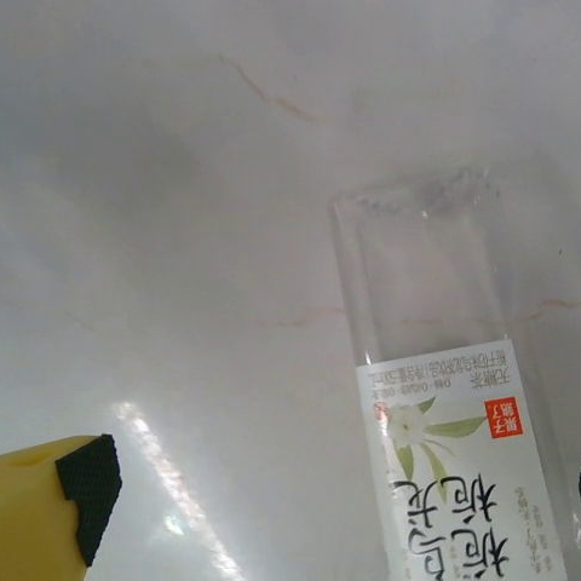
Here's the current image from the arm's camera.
[request] Swinging the camera left or right would put the white label @ <464, 501> closer to the centre of view. Which is it?
[A] right
[B] left
[reply] A
[request] Of the two upright gridlines in a rule-of-thirds overlay, which one, left or right, is closer to the white label @ <464, 501>?
[A] left
[B] right
[reply] B
